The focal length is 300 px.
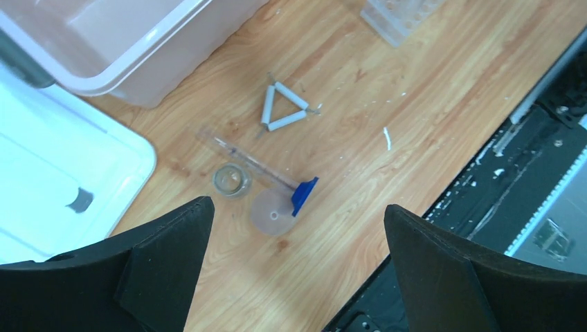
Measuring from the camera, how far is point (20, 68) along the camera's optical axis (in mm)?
263

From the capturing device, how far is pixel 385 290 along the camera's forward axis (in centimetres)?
40.3

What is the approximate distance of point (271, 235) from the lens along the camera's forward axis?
1.304ft

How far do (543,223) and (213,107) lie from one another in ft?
1.648

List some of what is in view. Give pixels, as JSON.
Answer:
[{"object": "small beaker", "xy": [231, 179]}]

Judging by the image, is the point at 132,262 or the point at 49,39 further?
the point at 49,39

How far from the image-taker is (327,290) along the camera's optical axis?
0.397m

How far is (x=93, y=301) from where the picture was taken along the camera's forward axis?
0.064 metres

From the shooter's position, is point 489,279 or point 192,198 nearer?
point 489,279

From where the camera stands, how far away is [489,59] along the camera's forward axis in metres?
0.456

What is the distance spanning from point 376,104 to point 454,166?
0.476 ft

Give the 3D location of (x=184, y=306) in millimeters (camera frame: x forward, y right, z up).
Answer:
(116, -45, -54)

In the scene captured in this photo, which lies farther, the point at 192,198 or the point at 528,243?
the point at 528,243

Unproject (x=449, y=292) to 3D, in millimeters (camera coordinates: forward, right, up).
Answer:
(84, 43, -35)

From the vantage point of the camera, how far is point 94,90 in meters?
0.254

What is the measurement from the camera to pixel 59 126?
0.382 m

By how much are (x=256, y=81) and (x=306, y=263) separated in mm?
257

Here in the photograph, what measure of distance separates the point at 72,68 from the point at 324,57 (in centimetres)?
30.1
